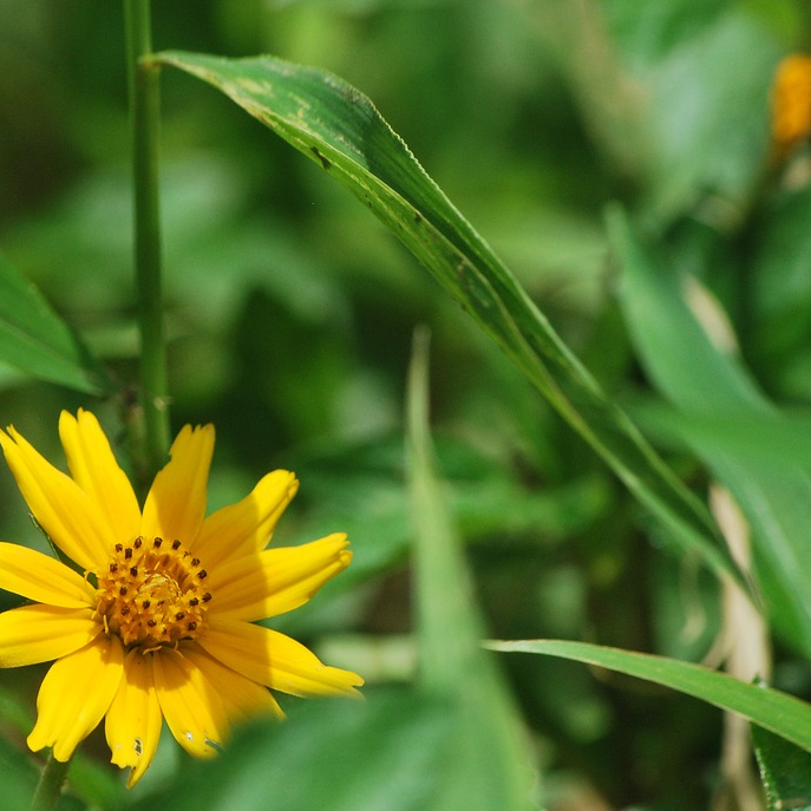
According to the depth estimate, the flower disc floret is 11 cm from the camera.
